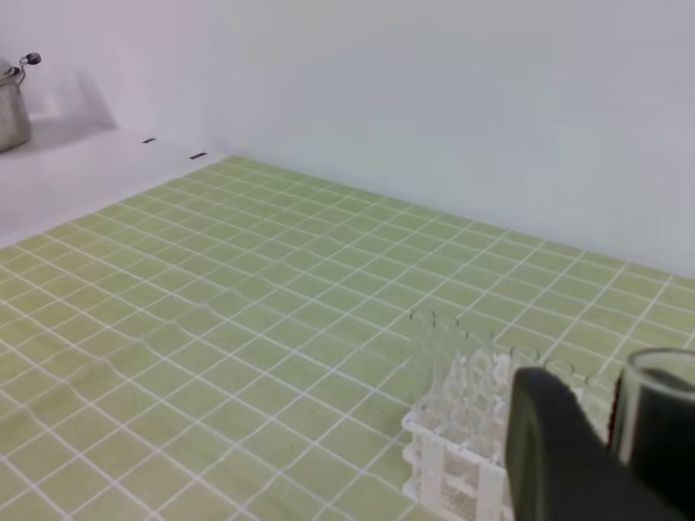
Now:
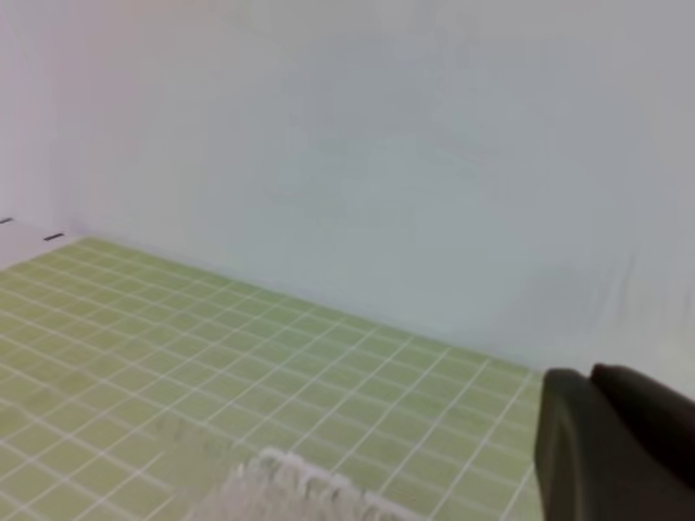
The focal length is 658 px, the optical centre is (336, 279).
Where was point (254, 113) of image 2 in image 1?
[422, 18]
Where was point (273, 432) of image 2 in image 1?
[457, 338]
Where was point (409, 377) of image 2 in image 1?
[589, 291]
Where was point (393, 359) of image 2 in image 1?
[567, 274]
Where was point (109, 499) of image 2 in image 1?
[313, 391]
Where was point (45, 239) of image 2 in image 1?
[190, 157]
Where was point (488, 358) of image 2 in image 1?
[670, 275]
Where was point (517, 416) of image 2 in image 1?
out of view
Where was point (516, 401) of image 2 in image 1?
out of view
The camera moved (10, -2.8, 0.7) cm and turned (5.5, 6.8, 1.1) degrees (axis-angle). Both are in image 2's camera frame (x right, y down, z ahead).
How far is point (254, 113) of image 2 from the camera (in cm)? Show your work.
Same point in image 1: (422, 18)
Lens distortion: small
With the camera's turn undone = (422, 18) rotated by (-5.5, -6.8, -1.1) degrees = (338, 90)
Parallax in x = 338 - 254 = 84 px
Pixels from centre = 338 - 336 = 2 px
Depth = (focal length * move right - pixels from centre * move ahead) / parallax = (658 * 10 - 2 * 0.7) / 84 = (6580 - 1.4) / 84 = 6578.6 / 84 = 78.3 cm
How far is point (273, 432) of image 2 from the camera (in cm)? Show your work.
Same point in image 1: (457, 338)
Lens distortion: small
With the camera's turn undone = (457, 338) rotated by (-5.5, -6.8, -1.1) degrees = (380, 400)
Parallax in x = 380 - 273 = 107 px
Pixels from centre = 380 - 336 = 44 px
Depth = (focal length * move right - pixels from centre * move ahead) / parallax = (658 * 10 - 44 * 0.7) / 107 = (6580 - 30.8) / 107 = 6549.2 / 107 = 61.2 cm
